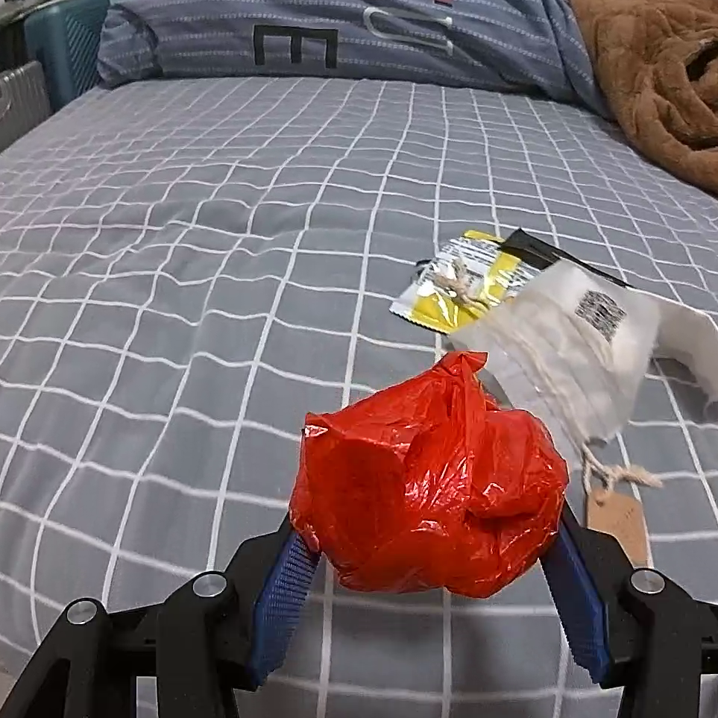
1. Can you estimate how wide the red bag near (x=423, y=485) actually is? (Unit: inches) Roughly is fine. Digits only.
2
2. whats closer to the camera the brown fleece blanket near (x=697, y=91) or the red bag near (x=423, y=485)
red bag
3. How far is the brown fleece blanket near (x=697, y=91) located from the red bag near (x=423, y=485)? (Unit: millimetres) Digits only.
836
